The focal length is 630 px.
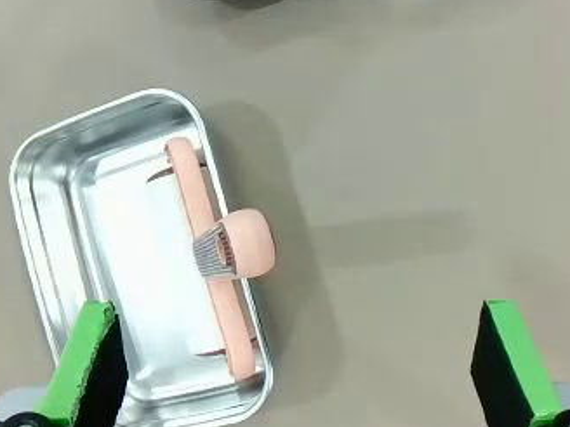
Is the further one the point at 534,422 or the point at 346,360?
the point at 346,360

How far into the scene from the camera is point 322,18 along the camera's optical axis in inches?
13.09

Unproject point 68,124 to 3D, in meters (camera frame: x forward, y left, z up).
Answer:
(0.330, 0.119, 0.047)

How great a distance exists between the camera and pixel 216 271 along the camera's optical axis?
12.07 inches

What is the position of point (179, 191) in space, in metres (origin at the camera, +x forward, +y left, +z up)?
(0.352, 0.059, 0.012)

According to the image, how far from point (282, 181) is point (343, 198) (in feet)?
0.113

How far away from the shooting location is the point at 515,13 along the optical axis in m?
0.318

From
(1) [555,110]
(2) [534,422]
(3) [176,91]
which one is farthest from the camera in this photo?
(3) [176,91]

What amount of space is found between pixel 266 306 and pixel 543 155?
0.175 meters

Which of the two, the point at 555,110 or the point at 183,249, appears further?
the point at 183,249

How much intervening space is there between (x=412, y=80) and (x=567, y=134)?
0.301 ft

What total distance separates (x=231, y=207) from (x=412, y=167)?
10.2cm

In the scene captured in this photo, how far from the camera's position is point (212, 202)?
0.343 metres

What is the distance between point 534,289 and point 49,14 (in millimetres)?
328

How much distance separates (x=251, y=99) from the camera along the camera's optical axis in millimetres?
342

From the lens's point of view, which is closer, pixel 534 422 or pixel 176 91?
pixel 534 422

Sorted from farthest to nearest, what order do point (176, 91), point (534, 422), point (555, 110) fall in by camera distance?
point (176, 91)
point (555, 110)
point (534, 422)

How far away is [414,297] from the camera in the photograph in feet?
1.122

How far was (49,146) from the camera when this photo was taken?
1.152ft

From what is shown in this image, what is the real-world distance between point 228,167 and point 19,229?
0.133 m

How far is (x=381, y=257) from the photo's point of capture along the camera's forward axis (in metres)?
0.342

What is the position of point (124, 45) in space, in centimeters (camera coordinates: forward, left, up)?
(35.0, 9.4, 9.6)

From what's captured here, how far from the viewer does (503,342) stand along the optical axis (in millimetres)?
131
